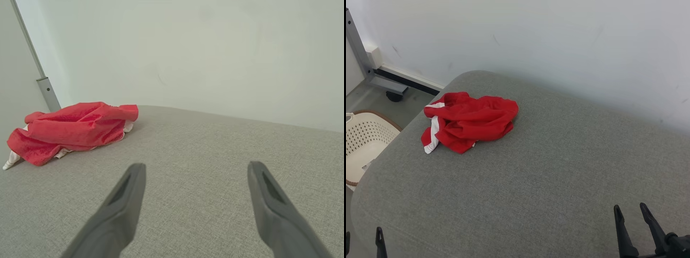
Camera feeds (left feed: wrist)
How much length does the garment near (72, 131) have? ~0.207 m
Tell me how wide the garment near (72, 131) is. ~0.071 m
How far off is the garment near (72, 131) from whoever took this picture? ~0.378 m
